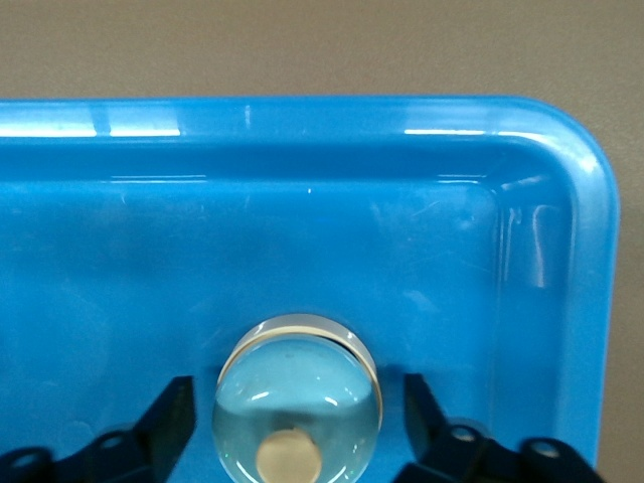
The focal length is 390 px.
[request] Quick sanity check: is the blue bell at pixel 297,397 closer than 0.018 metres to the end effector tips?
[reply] No.
